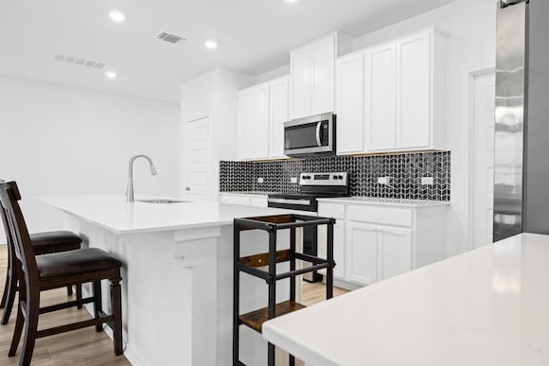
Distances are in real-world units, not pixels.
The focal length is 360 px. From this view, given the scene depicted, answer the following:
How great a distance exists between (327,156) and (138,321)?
2.73 m

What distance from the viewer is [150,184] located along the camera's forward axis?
715 cm

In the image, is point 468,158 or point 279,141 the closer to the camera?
point 468,158

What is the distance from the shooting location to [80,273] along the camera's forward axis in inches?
77.6

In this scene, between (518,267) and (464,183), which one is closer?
(518,267)

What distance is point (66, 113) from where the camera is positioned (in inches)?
241

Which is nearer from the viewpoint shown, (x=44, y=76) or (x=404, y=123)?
(x=404, y=123)

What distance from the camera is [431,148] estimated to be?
122 inches

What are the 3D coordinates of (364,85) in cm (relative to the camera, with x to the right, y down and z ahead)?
(90, -97, 352)

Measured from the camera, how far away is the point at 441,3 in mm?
3168

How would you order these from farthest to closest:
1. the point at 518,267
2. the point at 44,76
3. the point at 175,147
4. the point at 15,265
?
the point at 175,147 → the point at 44,76 → the point at 15,265 → the point at 518,267

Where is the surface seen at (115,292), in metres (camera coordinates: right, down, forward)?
(-0.92, 0.64, 2.09)

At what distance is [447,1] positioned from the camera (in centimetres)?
313

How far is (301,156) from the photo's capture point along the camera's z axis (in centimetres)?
440

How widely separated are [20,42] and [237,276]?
4.27 meters

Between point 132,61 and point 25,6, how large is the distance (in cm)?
155

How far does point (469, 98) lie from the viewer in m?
3.06

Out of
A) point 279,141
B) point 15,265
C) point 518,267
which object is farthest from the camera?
point 279,141

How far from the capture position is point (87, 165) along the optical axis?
20.8 ft

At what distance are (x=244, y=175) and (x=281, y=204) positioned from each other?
1634 millimetres

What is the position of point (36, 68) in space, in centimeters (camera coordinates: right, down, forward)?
(-336, -162, 510)

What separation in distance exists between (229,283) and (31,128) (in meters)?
5.69

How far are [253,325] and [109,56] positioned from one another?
432cm
